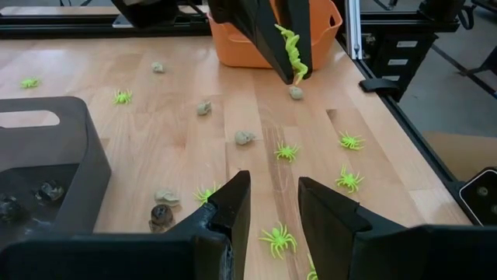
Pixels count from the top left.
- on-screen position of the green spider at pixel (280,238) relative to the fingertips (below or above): below
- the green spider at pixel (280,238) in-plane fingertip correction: right by 16 millimetres, down by 100 millimetres
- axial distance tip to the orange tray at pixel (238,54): 332 millimetres
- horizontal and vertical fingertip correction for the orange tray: left by 30 millimetres, up by 50 millimetres
